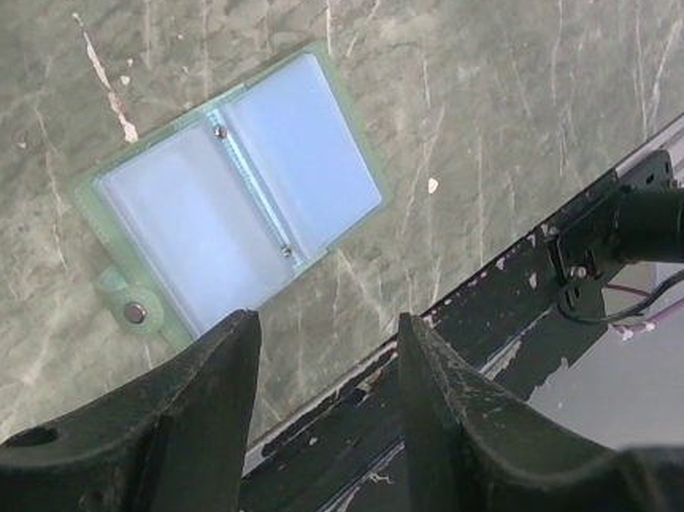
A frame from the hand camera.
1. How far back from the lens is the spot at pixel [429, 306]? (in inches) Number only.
16.2
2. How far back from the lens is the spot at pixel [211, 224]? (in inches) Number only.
11.9
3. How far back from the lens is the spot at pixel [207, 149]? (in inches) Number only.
11.7
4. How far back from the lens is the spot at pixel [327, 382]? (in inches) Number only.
14.3
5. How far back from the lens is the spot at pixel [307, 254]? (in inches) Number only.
13.5
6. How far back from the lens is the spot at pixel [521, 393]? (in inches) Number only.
18.4
